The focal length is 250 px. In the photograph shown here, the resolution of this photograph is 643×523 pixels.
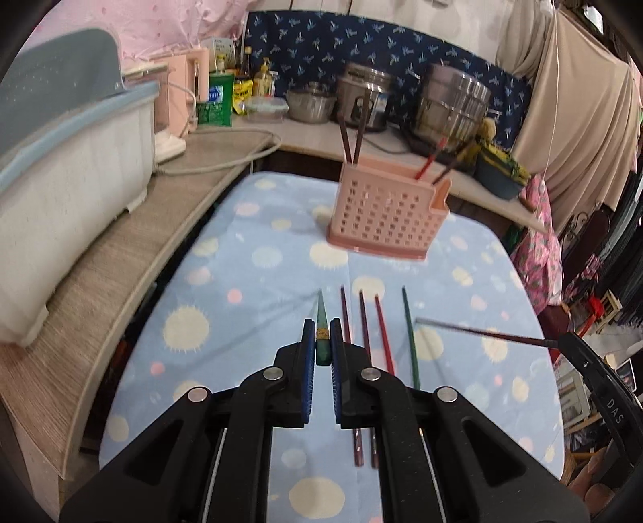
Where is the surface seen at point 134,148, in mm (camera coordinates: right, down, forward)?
(-246, -147, 228)

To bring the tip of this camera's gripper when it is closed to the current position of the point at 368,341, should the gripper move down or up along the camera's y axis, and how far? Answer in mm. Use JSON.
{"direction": "down", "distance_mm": 65}

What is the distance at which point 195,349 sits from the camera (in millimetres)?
247

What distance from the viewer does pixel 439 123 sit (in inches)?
27.39

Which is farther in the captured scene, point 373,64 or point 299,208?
point 373,64

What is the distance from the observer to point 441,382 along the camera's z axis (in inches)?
10.41

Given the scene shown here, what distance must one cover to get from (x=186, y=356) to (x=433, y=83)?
38.80 inches

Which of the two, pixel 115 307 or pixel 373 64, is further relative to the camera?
pixel 373 64

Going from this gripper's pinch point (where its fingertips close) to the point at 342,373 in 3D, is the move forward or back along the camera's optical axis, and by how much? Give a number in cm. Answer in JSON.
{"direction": "back", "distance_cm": 5.4}

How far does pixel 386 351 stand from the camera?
0.943 feet

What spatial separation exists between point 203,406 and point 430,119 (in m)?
0.945

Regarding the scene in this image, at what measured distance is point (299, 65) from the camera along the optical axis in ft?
2.970

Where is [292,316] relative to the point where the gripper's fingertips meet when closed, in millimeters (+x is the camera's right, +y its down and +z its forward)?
(-37, 34, 174)

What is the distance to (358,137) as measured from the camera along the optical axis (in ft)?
0.941

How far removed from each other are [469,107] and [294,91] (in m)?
0.627

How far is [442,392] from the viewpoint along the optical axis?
60 mm

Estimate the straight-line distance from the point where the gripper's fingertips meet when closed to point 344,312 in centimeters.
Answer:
19.6

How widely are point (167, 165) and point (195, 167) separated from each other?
0.071 m

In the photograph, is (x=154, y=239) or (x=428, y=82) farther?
(x=428, y=82)

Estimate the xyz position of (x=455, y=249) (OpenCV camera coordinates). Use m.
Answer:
(0.281, -0.024, 0.470)

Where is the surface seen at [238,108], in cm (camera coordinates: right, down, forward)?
(-32.1, -58.5, 78.0)

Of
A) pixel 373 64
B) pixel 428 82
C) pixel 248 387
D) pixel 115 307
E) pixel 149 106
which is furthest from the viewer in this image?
pixel 373 64

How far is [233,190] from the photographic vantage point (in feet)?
1.630

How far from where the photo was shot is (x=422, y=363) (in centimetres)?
28.2

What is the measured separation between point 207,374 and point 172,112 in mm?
601

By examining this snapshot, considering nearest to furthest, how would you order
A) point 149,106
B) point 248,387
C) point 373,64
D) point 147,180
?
point 248,387
point 149,106
point 147,180
point 373,64

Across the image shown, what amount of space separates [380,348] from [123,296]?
31.2cm
